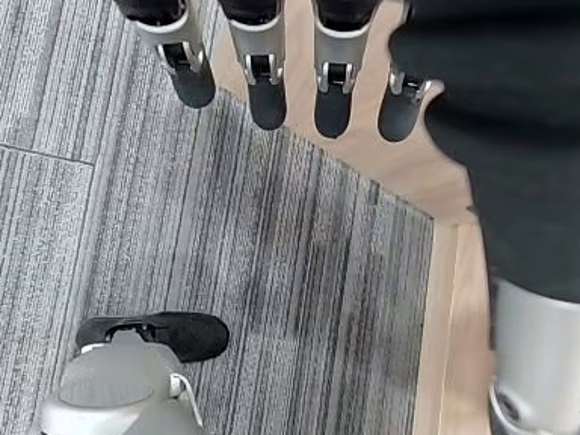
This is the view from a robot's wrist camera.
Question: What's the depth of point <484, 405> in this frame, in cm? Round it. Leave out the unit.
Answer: 68

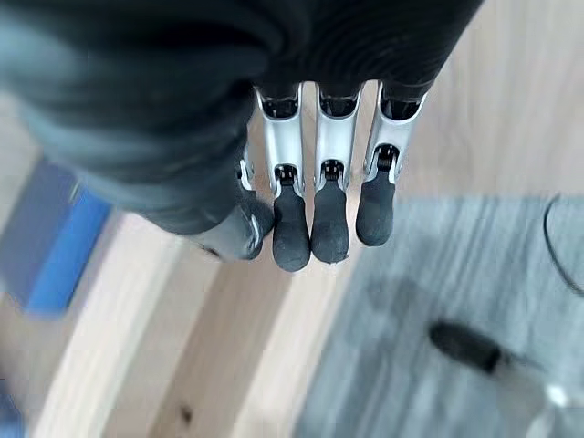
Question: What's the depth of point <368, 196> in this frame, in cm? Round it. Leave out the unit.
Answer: 12

